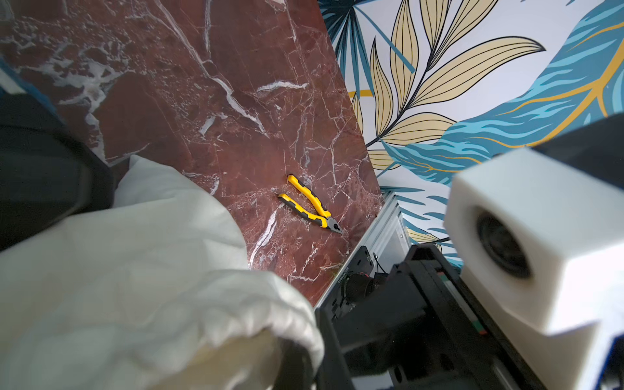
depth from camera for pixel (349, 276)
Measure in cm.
About 49.1 cm
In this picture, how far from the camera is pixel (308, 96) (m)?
About 0.454 m
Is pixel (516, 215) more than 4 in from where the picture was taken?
No
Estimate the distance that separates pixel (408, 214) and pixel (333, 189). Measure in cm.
About 33.5 cm
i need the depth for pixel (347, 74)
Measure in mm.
About 586 mm
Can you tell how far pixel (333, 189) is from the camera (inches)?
About 19.5 in
